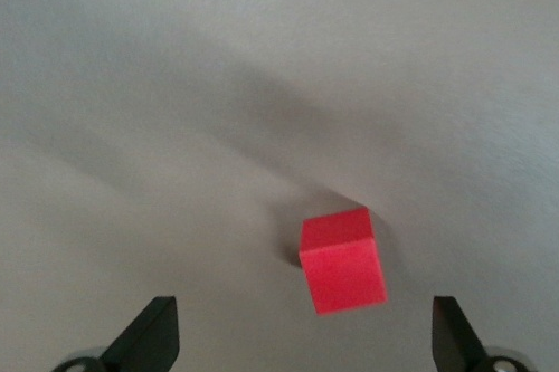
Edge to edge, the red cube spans 3.1 cm.
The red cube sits 18.0 cm from the camera.
